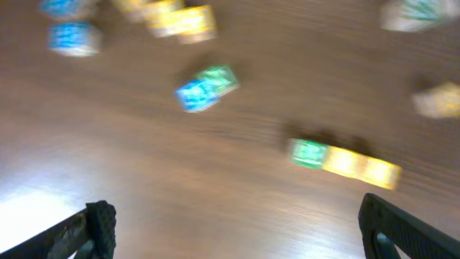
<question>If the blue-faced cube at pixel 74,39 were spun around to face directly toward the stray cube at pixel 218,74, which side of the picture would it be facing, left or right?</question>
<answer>right</answer>
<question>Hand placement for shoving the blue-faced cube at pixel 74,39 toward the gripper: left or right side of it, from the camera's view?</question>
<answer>left</answer>
